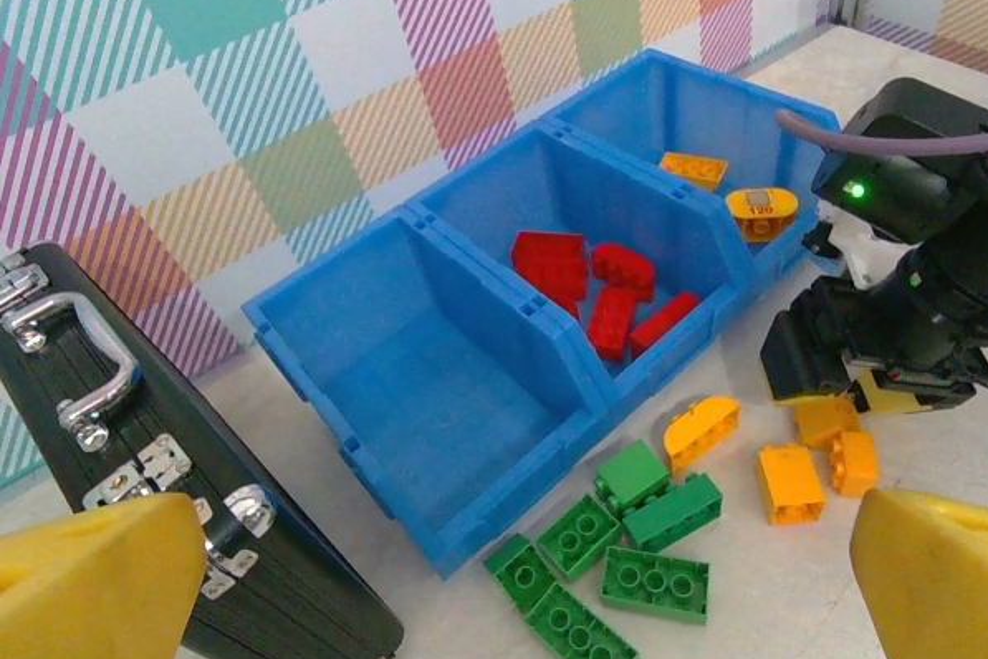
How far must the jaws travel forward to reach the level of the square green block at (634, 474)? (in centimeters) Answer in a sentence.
The remaining forward travel before the fingers are even with the square green block at (634, 474) is 26.5 cm.
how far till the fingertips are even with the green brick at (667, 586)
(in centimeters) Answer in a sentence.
The forward distance from the fingertips along the approach axis to the green brick at (667, 586) is 20.7 cm.
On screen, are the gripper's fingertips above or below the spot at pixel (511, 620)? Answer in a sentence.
In the shot, the gripper's fingertips are above the spot at pixel (511, 620).
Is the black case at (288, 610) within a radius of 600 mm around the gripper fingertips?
Yes.
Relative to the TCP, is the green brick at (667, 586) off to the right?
Yes.
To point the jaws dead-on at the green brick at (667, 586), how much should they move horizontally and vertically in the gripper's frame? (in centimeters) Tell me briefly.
The gripper should go 9.1 cm right and 27.1 cm down.
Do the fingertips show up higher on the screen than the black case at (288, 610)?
Yes.
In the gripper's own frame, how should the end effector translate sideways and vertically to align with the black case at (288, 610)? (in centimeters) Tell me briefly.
Move the gripper 10.8 cm left and 19.5 cm down.
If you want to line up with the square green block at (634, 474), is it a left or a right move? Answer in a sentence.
In the photo, the square green block at (634, 474) is found to the right of the gripper.
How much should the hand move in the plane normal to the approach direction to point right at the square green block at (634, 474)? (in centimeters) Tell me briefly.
Move the gripper 7.6 cm right and 23.3 cm down.
